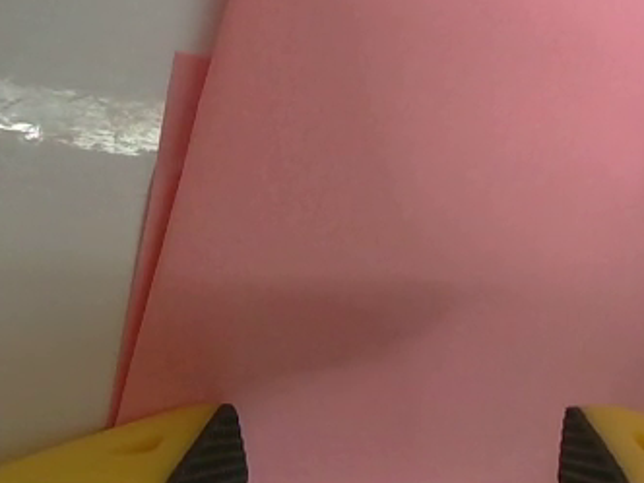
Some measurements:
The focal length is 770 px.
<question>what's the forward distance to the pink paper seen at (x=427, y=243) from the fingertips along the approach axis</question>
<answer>2.3 centimetres</answer>
